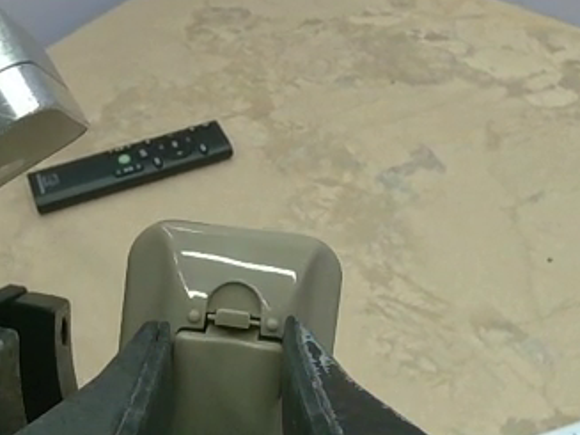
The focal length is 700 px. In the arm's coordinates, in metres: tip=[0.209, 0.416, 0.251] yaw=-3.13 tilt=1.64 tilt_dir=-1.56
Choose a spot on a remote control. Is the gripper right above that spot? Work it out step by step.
Remote control: pixel (229, 270)
Where the gripper would land: (227, 337)
Offset right in the image: about 0.001 m
Offset up in the image: about 0.011 m
Image right, in the arm's axes = (cos(yaw), sin(yaw)) = (cos(-3.13), sin(-3.13)) = (-1.000, -0.012)
Image up, in the arm's axes = (-sin(yaw), cos(yaw)) = (0.012, -1.000)
Move = offset right * image right + offset up * image up = 0.001 * (-1.000, -0.012) + 0.011 * (0.012, -1.000) = (-0.001, -0.011) m
Goal = tip + move = (0.209, 0.416) + (-0.001, -0.011) = (0.208, 0.405) m
Length of the move = sqrt((-0.001)^2 + (-0.011)^2) = 0.011 m
Lined up (within 0.02 m)? 0.011 < 0.02, so yes
